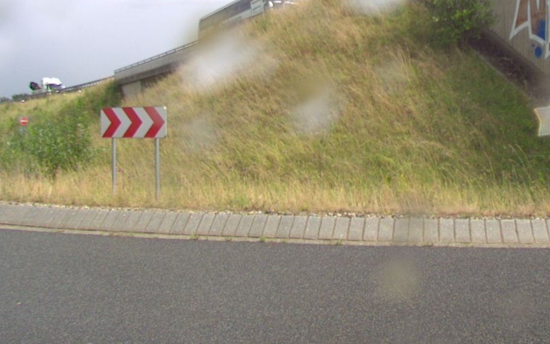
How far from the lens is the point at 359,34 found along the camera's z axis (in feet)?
50.7

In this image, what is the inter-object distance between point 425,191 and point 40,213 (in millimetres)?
5491

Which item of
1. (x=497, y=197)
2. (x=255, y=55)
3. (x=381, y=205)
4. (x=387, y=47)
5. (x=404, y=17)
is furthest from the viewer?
(x=255, y=55)

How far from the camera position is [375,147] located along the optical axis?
11.7 meters

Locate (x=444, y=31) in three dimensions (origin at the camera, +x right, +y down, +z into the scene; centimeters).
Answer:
(410, -328, 1393)

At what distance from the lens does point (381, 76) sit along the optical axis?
13.8 meters

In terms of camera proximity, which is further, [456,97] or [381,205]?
[456,97]

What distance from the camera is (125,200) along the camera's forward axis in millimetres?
10028

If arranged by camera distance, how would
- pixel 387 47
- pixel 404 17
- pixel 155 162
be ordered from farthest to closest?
pixel 404 17
pixel 387 47
pixel 155 162

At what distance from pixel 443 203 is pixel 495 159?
11.7ft

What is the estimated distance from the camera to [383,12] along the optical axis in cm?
1643

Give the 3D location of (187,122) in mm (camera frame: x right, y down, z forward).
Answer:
(-2146, -1208, 15326)

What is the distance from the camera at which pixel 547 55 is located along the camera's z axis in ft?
47.1

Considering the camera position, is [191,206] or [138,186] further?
[138,186]

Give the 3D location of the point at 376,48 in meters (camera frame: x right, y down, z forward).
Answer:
(2.59, -3.05, 14.92)

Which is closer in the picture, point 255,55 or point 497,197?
point 497,197

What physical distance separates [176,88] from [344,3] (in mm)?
7563

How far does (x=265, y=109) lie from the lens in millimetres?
14082

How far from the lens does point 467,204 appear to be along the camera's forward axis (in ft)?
25.5

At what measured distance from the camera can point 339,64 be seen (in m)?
14.8

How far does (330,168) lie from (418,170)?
65.4 inches

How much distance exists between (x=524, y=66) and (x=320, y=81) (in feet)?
17.5

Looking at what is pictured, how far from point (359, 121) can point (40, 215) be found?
20.8 ft
